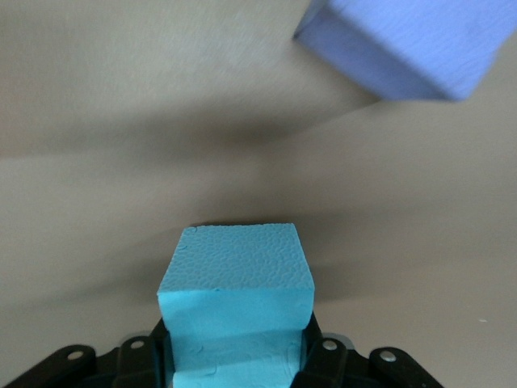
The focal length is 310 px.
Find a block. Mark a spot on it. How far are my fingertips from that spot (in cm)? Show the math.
Where the fingertips would meet: pixel (241, 315), depth ≈ 16.4 cm
Block: pixel (406, 48), depth ≈ 10.2 cm
Forward = object depth - fingertip depth = 10.2 - 16.4 = -6.2 cm
Right of the fingertips ≈ 5.8 cm
Down from the fingertips ≈ -11.1 cm
Straight-line distance = sqrt(forward^2 + right^2 + down^2) = sqrt((-6.2)^2 + 5.8^2 + (-11.1)^2) = 14.0 cm
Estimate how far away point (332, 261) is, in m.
0.19
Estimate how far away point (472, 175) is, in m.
0.18
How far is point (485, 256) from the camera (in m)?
0.20
